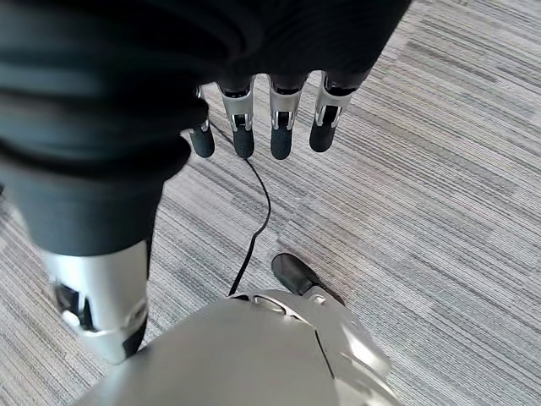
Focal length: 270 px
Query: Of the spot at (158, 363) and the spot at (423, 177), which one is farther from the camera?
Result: The spot at (423, 177) is the more distant one.
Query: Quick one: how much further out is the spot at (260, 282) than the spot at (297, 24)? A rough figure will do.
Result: The spot at (260, 282) is 51 cm farther back.
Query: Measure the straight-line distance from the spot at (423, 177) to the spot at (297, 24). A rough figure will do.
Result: It comes to 60 cm.
